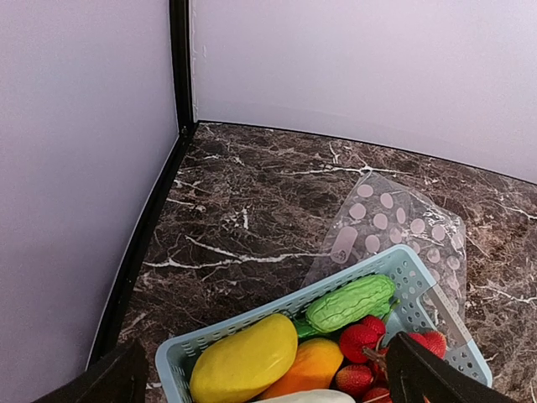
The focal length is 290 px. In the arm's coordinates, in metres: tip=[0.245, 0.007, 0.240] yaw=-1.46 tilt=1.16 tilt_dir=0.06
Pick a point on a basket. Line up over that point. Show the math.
Basket: at (399, 264)
Spot straight below the gripper: (245, 391)
Error right in the picture: about 0.181 m
Error up in the picture: about 0.135 m
Picture right, in the arm's axes = (cos(yaw), sin(yaw)) = (cos(-1.46), sin(-1.46)) = (0.111, -0.994)
Picture up, in the arm's axes = (-sin(yaw), cos(yaw)) = (0.994, 0.111)
Move = error right * picture right + error up * picture up = 0.181 * (0.111, -0.994) + 0.135 * (0.994, 0.111) = (0.154, -0.165) m
Target = tip + move = (0.245, 0.007) + (0.154, -0.165) = (0.399, -0.158) m
Distance to move = sqrt(0.154^2 + (-0.165)^2) = 0.226 m
Lined up to begin with (within 0.02 m)? 0.226 >= 0.02, so no
